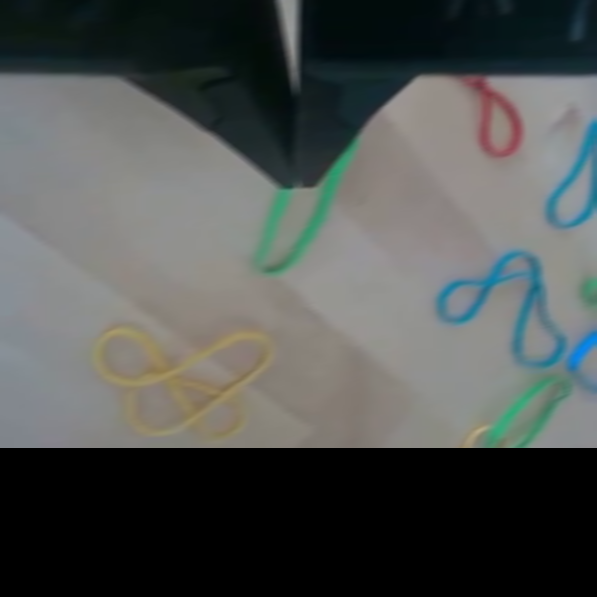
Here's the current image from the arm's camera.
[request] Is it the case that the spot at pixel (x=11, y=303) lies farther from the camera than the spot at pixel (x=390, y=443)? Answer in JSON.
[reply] {"estimate": false}
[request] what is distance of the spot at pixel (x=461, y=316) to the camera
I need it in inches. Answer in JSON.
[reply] {"estimate_in": 10.0}
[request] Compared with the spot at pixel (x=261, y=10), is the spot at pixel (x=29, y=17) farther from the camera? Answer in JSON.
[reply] {"estimate": false}
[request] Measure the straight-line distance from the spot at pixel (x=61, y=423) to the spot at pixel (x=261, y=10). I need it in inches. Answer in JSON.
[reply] {"estimate_in": 7.8}
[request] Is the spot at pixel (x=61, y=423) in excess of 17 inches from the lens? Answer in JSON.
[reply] {"estimate": false}
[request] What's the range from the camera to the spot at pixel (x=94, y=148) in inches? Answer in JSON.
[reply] {"estimate_in": 7.3}
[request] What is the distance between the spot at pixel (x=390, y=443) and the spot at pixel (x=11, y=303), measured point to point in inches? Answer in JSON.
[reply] {"estimate_in": 8.0}
